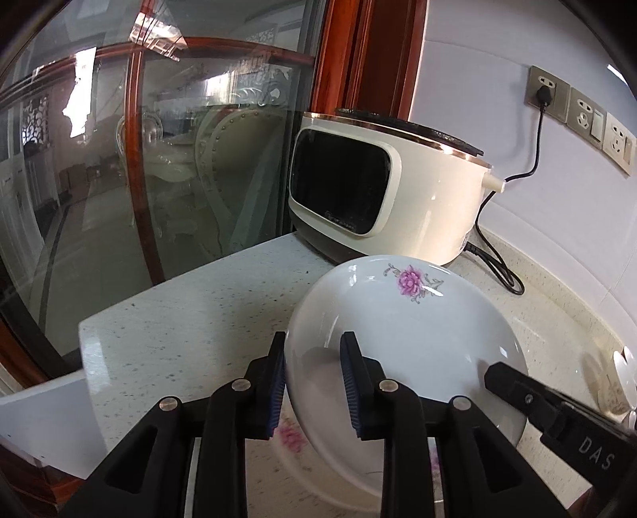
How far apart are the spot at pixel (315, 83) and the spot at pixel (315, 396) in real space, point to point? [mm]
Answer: 442 millimetres
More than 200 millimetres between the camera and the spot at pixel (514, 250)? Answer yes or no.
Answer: yes
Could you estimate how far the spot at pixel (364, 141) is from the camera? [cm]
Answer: 17.3 centimetres
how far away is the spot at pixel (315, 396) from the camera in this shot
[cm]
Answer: 11.2 centimetres
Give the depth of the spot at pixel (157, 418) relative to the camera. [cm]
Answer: 5.2 centimetres
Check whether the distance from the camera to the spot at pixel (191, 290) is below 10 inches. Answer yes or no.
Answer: yes
